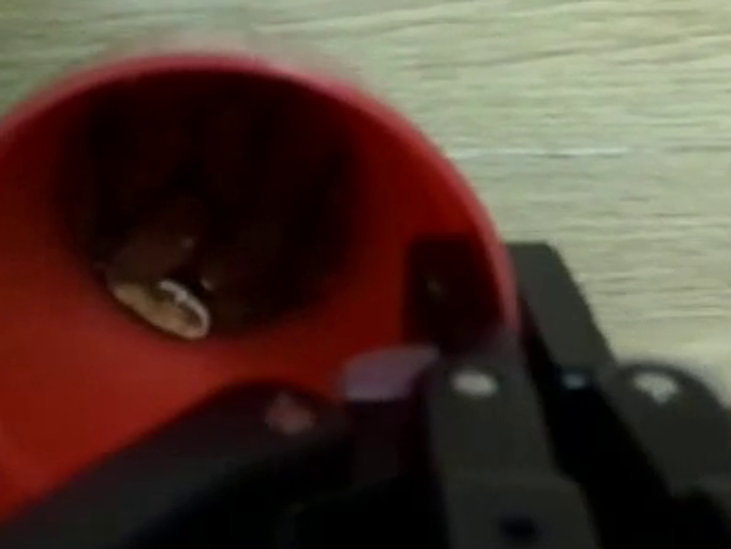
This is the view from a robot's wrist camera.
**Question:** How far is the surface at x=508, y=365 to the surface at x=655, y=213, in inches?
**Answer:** 6.4 in

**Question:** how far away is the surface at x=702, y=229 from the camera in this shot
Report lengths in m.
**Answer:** I'd estimate 0.294 m.

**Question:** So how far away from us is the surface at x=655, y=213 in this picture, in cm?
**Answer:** 29.0 cm.

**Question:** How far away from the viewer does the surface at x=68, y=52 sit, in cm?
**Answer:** 25.3 cm from the camera.

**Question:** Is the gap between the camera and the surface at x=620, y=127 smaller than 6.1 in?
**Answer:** No.

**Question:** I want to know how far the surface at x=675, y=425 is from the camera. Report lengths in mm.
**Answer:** Roughly 127 mm from the viewpoint.

